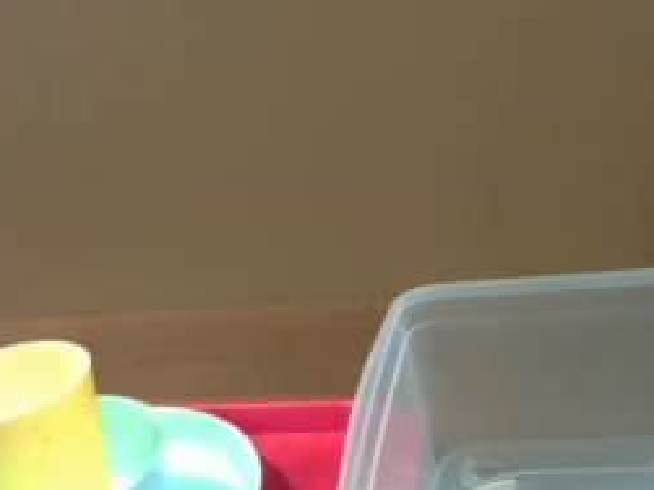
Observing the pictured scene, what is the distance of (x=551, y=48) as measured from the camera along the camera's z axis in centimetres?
55.3

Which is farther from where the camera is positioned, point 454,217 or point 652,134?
point 454,217

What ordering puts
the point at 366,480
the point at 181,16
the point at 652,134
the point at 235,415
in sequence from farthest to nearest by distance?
the point at 181,16 → the point at 652,134 → the point at 235,415 → the point at 366,480

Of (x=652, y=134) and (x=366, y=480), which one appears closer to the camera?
(x=366, y=480)

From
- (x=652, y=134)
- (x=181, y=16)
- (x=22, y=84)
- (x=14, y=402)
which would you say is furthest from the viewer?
(x=22, y=84)

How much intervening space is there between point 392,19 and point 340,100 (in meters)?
0.07

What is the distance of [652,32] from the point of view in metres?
0.54

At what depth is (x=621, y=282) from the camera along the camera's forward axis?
1.187 ft

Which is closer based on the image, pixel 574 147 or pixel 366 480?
pixel 366 480

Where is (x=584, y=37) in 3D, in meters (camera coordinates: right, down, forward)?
(0.169, -0.135, 0.546)

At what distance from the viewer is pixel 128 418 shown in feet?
1.33

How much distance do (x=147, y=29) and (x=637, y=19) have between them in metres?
0.33

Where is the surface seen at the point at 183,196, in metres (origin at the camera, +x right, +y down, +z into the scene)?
(-0.104, -0.035, 0.650)

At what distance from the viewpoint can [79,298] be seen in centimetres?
70.2

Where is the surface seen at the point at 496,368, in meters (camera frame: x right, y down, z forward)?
(0.079, 0.057, 0.383)

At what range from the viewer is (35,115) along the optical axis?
0.65m

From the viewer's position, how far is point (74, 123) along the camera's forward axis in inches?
25.46

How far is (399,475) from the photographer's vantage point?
1.014 ft

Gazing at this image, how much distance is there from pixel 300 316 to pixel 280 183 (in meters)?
0.10

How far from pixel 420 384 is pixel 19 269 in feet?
1.44

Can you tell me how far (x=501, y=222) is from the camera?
60.3 centimetres

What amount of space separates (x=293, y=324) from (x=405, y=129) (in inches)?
6.30

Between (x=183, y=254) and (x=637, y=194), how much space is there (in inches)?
13.40
